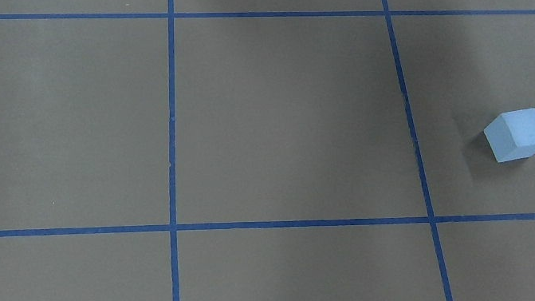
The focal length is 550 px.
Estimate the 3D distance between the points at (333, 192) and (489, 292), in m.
0.267
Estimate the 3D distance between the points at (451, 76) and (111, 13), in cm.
61.8
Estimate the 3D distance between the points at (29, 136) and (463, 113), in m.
0.727
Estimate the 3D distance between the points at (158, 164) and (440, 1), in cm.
62.4
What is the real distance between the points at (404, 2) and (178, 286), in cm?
67.3
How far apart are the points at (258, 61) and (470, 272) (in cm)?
48.0
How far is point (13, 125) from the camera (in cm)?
88.9
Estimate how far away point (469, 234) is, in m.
0.851
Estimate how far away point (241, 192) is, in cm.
86.4
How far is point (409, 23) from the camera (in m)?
1.021
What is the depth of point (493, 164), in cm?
90.4
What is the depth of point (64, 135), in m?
0.889
